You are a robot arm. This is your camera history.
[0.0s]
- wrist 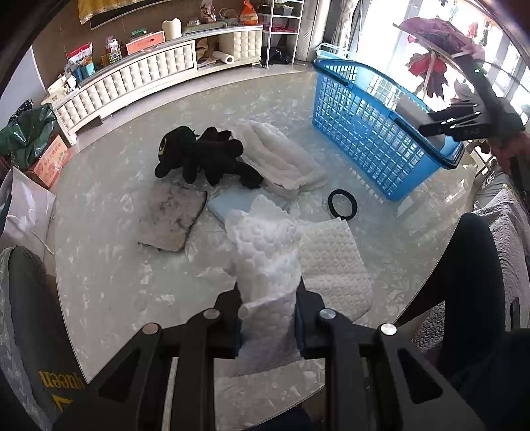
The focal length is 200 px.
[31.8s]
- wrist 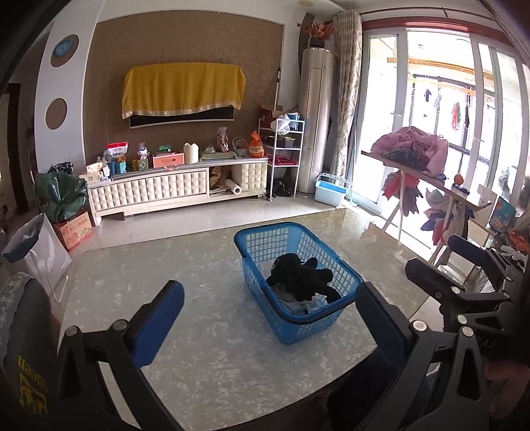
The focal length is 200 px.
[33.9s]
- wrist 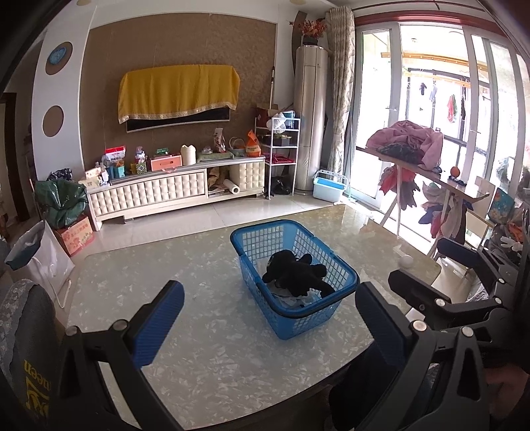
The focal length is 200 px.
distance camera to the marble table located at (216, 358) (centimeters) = 30.7
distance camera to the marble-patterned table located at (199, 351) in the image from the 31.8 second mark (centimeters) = 31.0
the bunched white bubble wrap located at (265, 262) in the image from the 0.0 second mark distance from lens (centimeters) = 8.0
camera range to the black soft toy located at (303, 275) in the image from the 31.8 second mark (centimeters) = 35.5
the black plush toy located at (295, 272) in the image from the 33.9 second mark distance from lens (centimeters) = 36.8
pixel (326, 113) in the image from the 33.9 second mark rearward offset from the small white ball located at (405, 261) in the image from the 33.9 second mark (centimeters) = 143.3
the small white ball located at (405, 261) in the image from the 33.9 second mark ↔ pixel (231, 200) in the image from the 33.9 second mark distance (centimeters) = 167.0
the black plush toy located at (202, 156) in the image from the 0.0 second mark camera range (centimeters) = 24.0
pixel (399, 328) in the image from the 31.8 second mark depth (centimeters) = 6.0
